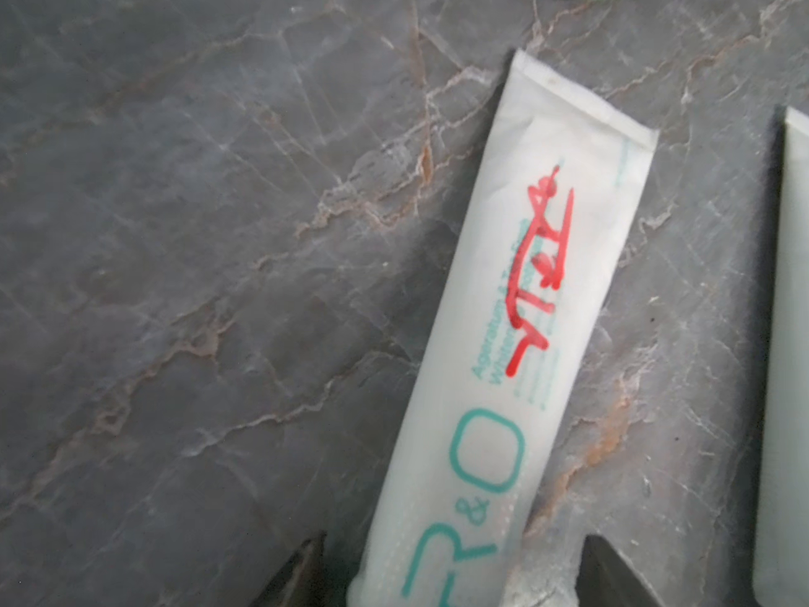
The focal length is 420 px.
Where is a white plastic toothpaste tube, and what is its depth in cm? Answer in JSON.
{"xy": [568, 153], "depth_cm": 10.9}
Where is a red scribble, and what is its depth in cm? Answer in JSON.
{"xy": [551, 266], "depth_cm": 9.8}
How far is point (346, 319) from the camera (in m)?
0.099
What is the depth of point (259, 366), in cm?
9.4
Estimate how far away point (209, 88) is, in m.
0.096
